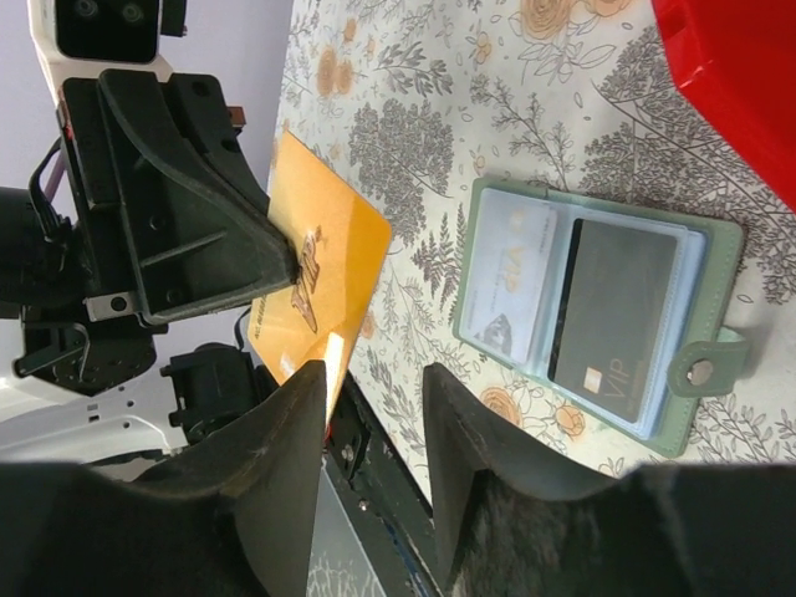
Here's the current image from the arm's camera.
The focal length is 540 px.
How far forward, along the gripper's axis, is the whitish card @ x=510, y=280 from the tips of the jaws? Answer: It's 12.3 centimetres.
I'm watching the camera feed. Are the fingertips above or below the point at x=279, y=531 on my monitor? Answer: The fingertips appear above the point at x=279, y=531 in the picture.
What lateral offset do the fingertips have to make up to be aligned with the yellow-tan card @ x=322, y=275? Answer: Should be 1.5 centimetres to the left.
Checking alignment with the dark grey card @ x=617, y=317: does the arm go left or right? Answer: Right, as far as I can tell.
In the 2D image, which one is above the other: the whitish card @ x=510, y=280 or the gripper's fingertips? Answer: The whitish card @ x=510, y=280 appears above the gripper's fingertips in the 2D image.
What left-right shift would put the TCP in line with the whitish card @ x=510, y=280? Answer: Close to 7.6 centimetres to the right.
